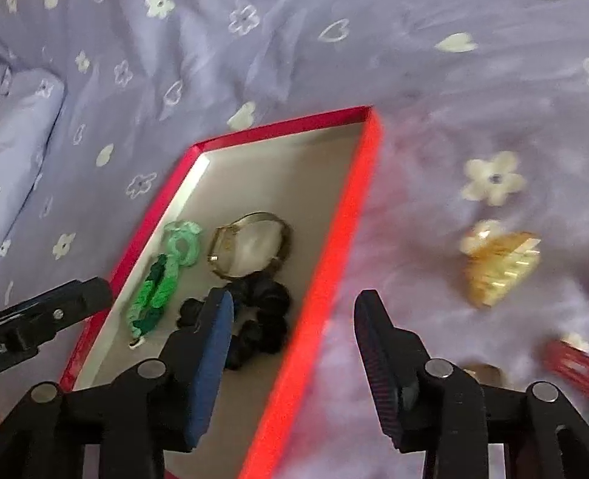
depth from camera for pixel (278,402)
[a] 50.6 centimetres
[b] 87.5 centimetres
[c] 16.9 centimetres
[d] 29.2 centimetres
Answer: c
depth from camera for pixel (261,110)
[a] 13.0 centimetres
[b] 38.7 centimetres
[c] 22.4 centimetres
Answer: b
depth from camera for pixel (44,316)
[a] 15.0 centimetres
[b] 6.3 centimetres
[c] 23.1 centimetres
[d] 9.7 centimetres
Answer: a
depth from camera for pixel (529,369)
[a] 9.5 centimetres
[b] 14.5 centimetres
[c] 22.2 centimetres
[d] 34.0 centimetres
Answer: b
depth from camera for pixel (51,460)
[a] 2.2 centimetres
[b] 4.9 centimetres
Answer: b
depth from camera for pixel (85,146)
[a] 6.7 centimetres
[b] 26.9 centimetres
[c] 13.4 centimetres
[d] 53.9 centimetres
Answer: d
